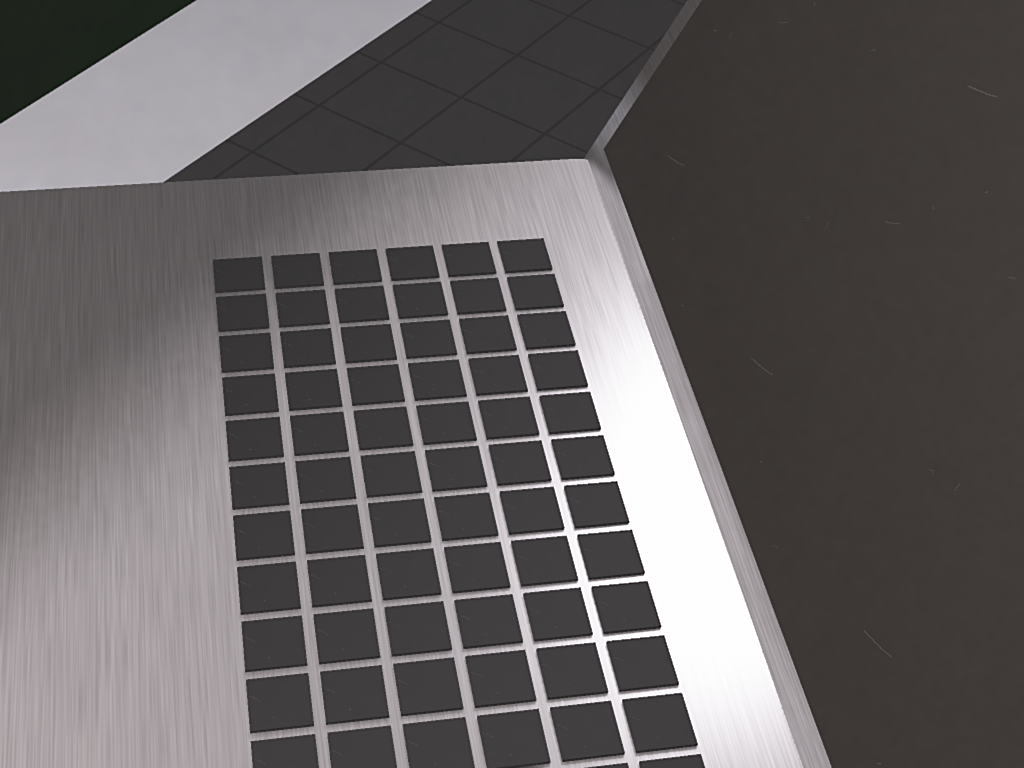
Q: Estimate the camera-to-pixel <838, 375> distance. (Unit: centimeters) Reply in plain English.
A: It's about 44.8 cm away.
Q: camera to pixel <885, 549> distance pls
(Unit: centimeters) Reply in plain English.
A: The depth is 41.4 cm.
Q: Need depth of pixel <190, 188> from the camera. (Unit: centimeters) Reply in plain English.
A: 58.1 cm or so.
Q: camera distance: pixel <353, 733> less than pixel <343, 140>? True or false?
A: true
